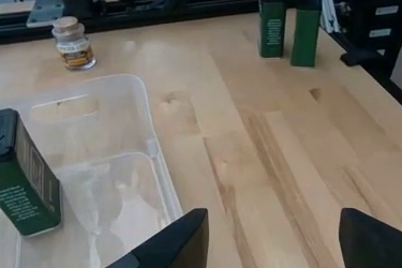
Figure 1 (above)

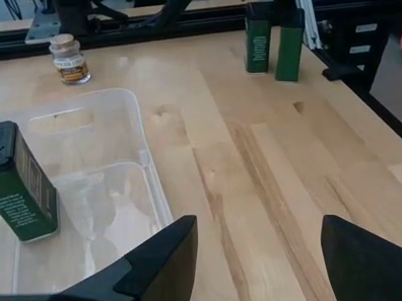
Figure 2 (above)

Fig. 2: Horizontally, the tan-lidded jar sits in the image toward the left.
